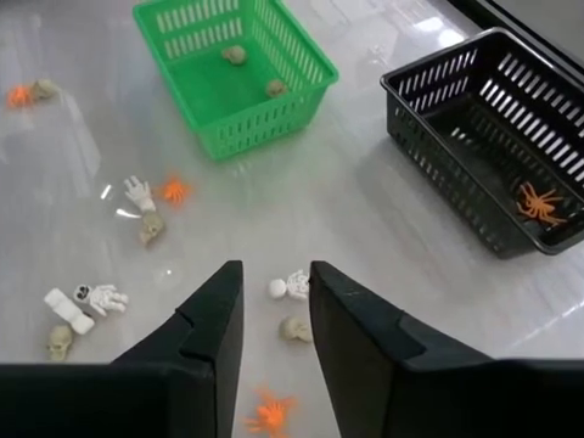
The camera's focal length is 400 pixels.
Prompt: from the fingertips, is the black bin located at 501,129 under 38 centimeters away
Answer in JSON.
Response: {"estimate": true}

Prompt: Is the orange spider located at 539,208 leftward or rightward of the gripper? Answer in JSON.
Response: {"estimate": "right"}

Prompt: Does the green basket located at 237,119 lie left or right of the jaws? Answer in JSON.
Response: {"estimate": "left"}

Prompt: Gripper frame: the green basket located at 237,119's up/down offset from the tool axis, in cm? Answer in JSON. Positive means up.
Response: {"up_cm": 2.3}

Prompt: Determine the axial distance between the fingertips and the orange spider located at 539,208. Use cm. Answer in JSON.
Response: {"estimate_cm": 16.4}

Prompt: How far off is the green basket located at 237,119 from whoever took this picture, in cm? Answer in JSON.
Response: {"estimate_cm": 27.1}

